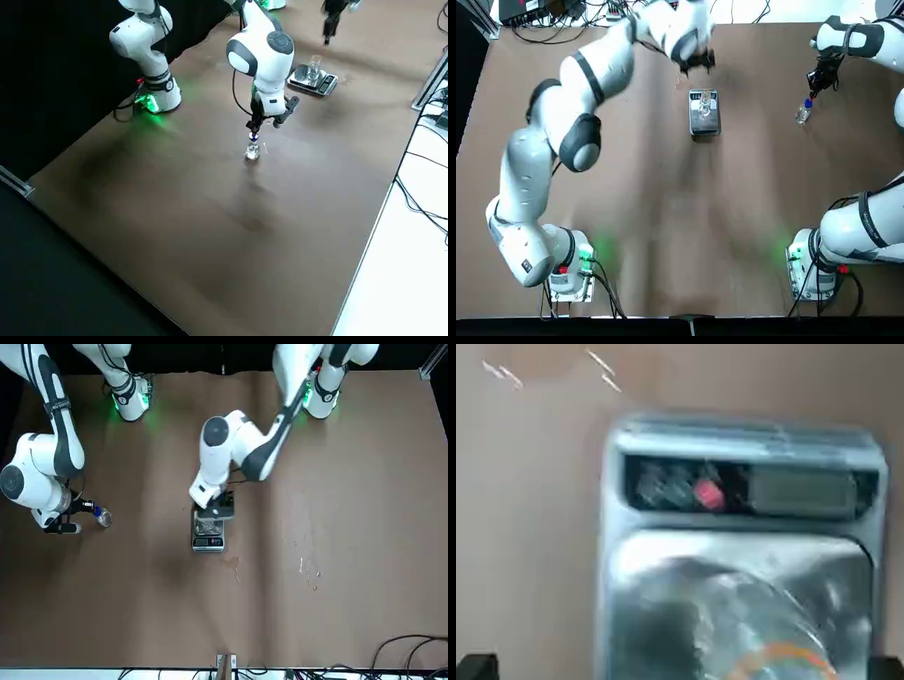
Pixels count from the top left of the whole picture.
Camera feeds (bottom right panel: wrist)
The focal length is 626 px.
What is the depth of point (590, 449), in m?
0.354
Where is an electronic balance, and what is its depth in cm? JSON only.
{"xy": [750, 490], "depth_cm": 33.7}
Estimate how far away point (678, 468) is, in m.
0.333
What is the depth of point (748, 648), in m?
0.337
